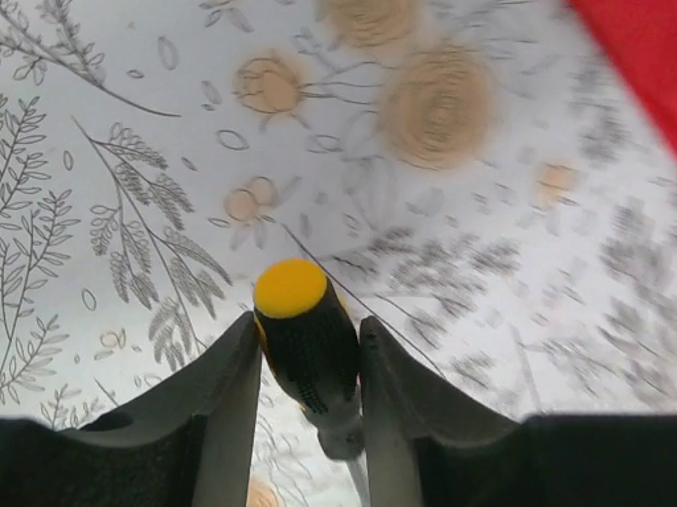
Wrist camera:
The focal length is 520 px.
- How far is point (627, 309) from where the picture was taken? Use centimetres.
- ~21 cm.
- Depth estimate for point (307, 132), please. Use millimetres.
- ~162 mm.
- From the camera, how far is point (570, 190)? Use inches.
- ~7 in.
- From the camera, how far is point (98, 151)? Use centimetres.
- ~15 cm.
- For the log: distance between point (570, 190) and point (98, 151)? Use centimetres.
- ~16 cm.
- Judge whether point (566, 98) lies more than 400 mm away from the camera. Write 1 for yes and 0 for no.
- 0
